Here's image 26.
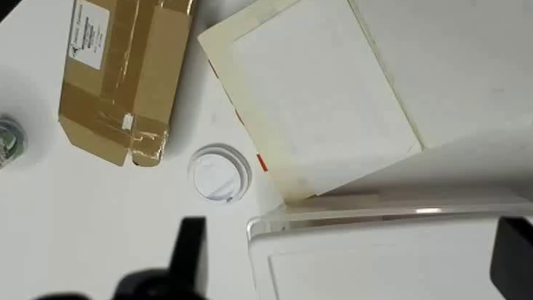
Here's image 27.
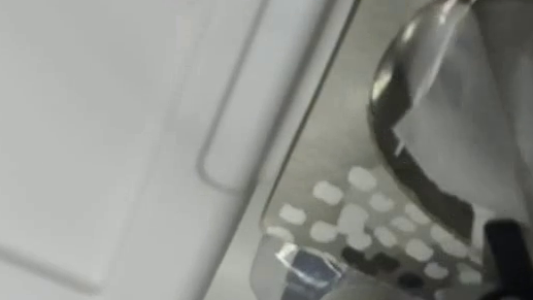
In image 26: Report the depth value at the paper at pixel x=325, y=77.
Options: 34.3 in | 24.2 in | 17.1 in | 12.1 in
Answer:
24.2 in
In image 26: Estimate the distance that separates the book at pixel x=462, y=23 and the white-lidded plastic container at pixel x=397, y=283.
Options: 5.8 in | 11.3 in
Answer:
11.3 in
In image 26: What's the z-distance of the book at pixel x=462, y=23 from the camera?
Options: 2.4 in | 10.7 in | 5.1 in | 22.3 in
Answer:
22.3 in
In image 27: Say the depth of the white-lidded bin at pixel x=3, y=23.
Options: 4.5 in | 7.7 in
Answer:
7.7 in
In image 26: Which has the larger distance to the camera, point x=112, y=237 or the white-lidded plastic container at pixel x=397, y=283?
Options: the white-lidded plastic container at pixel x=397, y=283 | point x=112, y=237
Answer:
point x=112, y=237
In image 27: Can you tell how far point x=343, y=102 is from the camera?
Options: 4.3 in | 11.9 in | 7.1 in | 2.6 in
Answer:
7.1 in
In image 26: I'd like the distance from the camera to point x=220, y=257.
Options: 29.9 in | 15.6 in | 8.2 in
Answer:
29.9 in
